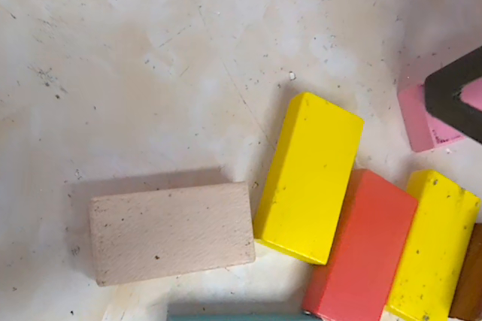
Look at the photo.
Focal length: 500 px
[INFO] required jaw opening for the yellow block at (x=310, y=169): 3.3 cm.
